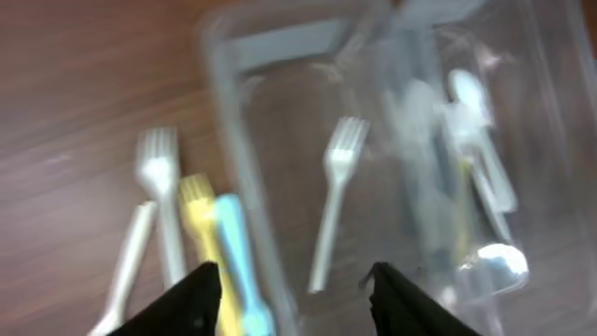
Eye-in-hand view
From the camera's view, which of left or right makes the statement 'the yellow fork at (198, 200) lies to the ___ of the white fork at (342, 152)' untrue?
Right
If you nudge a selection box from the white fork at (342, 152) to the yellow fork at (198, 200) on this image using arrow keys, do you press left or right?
Left
